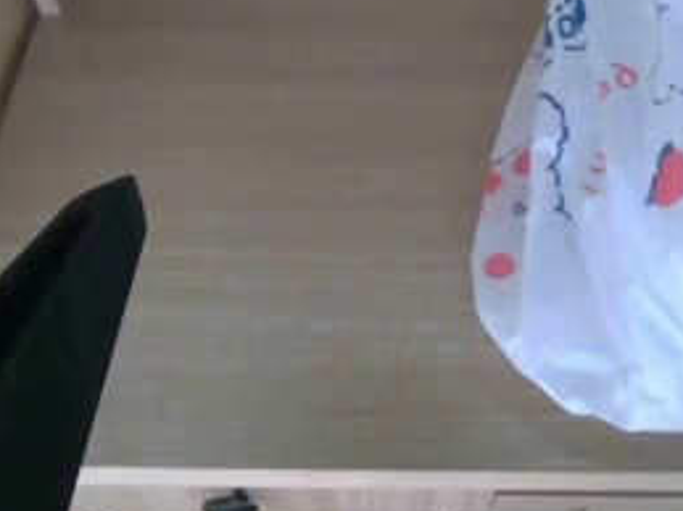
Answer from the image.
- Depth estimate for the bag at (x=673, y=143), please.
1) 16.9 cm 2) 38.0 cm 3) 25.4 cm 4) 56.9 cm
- 2
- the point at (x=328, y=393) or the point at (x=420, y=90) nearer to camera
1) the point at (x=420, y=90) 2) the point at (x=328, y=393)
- 2
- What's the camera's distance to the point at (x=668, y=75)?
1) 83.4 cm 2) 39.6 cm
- 2
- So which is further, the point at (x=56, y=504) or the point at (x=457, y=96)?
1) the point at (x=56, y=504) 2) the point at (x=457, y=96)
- 2
